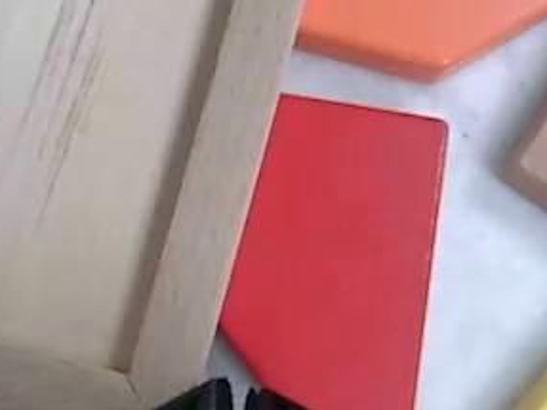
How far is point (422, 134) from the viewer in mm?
154

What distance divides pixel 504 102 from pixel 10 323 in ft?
0.318

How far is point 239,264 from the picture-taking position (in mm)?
149

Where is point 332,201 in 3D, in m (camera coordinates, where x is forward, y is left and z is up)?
(0.151, -0.010, 0.001)

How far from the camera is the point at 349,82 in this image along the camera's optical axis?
0.159 meters

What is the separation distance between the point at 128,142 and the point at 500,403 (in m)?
0.081

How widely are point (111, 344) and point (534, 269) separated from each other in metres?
0.078

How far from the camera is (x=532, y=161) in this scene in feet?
0.493

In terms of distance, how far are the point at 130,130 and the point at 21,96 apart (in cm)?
1.9

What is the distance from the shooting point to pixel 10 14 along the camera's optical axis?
0.152 meters

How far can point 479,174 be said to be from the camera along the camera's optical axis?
16.0 centimetres

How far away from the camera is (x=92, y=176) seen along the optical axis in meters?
0.149

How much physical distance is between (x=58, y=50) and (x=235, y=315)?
54 mm

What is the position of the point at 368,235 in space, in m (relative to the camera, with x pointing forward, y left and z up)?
(0.150, -0.017, -0.005)

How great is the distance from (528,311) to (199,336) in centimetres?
6.2

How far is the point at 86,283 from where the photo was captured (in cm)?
14.5

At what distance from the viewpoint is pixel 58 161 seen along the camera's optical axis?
149 millimetres

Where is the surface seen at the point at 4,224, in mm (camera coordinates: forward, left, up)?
(146, 45, -3)
